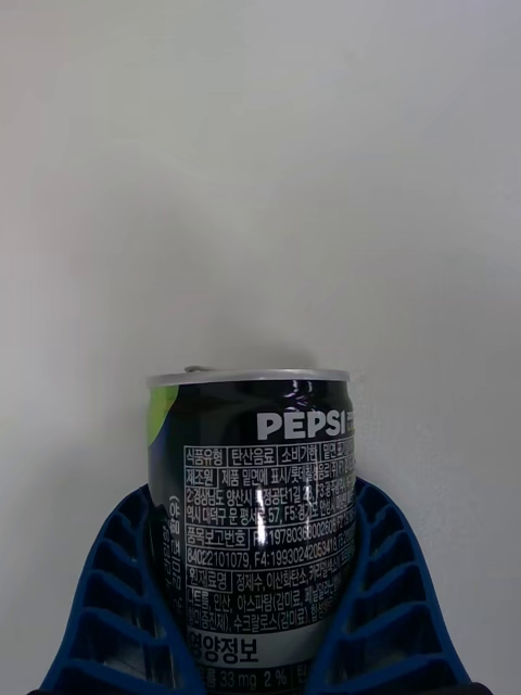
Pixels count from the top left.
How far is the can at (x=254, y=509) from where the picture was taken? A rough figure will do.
4 inches
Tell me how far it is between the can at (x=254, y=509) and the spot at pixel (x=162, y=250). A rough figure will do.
4 inches
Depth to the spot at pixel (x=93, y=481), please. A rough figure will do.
5 inches
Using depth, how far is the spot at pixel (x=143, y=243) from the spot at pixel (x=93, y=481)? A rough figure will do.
3 inches
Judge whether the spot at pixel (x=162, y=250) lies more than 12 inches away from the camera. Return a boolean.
false
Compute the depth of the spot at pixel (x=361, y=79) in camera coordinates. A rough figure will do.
6 inches
